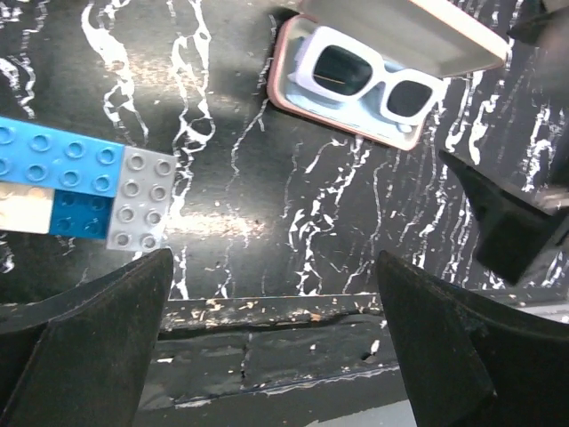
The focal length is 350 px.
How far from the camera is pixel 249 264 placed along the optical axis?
11.91 inches

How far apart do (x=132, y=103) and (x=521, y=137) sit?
461mm

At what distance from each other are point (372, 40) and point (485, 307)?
25.1cm

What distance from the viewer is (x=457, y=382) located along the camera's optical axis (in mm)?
84

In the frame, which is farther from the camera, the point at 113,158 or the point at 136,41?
the point at 136,41

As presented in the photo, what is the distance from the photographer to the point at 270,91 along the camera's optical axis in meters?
0.267

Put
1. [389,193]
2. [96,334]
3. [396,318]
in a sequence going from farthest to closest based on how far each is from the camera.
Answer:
1. [389,193]
2. [396,318]
3. [96,334]

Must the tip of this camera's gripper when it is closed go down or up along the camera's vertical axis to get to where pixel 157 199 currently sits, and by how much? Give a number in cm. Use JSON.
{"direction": "up", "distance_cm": 2.8}

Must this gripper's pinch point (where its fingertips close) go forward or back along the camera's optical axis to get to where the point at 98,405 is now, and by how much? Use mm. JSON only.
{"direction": "back", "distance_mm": 61}

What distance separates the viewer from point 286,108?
0.272 m

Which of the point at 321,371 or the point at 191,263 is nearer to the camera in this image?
the point at 191,263

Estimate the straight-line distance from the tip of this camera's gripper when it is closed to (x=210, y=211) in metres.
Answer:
0.138

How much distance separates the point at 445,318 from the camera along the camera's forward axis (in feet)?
0.294

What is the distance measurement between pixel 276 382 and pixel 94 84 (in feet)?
1.009

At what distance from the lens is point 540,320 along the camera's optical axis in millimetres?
77

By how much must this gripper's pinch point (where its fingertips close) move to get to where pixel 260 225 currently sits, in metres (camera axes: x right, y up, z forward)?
(-0.013, 0.010, 0.150)

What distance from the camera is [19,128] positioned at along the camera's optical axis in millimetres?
176

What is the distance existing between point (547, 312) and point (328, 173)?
548mm

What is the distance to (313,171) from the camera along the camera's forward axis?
31.1 cm

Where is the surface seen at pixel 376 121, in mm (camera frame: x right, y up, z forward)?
(90, 87, 318)

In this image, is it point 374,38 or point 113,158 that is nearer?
point 113,158

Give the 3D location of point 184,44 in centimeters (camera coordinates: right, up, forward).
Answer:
(-6.5, 11.9, 23.9)

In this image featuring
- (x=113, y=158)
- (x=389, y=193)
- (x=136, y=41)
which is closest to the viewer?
(x=113, y=158)

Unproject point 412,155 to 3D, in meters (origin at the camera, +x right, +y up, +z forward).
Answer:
(0.141, 0.064, 0.361)

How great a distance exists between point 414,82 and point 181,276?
25.1cm

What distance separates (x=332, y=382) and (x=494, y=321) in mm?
349

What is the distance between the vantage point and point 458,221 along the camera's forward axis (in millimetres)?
422
